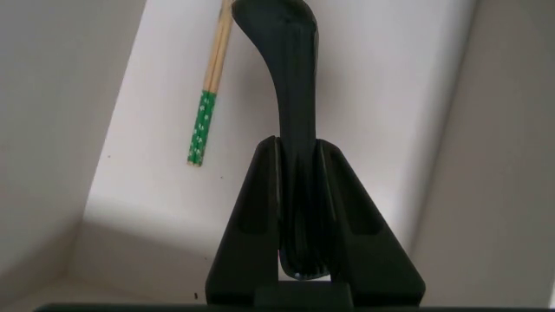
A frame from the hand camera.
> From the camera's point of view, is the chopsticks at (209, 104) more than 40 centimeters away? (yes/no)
No
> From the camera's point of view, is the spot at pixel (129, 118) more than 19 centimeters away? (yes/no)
Yes
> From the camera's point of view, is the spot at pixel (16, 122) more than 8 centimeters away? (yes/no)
Yes
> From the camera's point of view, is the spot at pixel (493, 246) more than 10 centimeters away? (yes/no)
Yes
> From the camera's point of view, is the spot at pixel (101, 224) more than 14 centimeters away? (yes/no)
Yes
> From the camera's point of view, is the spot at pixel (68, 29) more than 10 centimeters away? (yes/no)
Yes
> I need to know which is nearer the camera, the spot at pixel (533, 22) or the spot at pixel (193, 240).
The spot at pixel (533, 22)
